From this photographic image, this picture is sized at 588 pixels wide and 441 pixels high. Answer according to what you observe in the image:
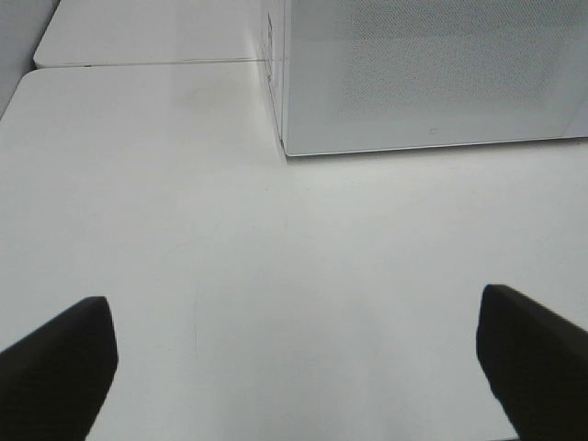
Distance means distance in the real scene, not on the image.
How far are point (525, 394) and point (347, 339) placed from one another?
0.229 metres

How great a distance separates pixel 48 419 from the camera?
91 mm

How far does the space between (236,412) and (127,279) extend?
0.133 metres

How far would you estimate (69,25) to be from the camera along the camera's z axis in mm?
596

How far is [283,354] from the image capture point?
0.314m

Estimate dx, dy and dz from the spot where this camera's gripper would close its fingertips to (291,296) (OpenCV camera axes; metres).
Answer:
(-0.001, 0.041, 0.223)

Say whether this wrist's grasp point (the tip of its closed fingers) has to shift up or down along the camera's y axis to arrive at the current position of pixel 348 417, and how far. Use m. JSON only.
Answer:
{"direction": "down", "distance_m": 0.105}

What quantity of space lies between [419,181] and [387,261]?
10.1 centimetres

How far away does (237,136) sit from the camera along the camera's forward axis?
0.464m

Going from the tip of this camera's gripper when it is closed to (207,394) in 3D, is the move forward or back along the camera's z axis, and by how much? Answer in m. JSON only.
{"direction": "forward", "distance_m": 0.174}

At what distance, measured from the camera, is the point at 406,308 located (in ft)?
1.115

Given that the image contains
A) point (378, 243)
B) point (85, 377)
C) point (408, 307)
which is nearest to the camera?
point (85, 377)

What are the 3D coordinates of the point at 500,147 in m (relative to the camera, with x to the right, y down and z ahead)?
(0.210, -0.054, 0.462)

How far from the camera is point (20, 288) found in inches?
13.50

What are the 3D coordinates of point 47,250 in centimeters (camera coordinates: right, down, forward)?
(-19.6, 4.0, 36.6)

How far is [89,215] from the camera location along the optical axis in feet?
1.282

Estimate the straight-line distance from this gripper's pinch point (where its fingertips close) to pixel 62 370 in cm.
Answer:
5.4

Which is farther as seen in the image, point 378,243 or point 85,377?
point 378,243

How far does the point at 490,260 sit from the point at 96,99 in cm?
42.4

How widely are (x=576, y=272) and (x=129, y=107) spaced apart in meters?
0.450

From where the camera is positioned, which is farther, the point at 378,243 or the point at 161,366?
the point at 378,243

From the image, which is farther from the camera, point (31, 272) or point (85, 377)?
point (31, 272)

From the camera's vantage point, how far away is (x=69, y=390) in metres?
0.098

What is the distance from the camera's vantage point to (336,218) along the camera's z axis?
396 mm

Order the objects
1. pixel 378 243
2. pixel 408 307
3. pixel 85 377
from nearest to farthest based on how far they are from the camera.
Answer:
1. pixel 85 377
2. pixel 408 307
3. pixel 378 243

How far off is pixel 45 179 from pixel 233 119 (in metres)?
0.187

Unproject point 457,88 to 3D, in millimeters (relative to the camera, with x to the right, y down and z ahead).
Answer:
(143, -97, 394)
